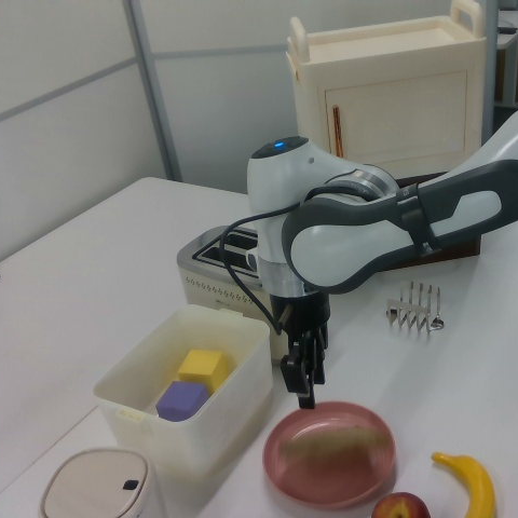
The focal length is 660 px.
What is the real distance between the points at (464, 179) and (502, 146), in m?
0.047
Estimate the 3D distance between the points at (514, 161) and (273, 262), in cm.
30.8
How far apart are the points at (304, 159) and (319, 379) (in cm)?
34.1
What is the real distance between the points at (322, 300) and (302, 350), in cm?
6.8
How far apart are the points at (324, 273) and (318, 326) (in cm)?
18.8
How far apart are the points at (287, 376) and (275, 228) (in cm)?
19.4
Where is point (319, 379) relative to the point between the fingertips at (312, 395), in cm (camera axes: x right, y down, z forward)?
1.0, -2.0, 1.4
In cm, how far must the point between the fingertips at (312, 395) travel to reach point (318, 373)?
3.1
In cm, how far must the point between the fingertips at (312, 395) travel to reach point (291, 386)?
7.6
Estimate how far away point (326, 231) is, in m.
0.629
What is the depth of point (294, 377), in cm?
81.7
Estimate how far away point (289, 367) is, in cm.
80.3
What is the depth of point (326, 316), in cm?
82.4
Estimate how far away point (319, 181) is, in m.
0.728
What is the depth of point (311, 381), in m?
0.851
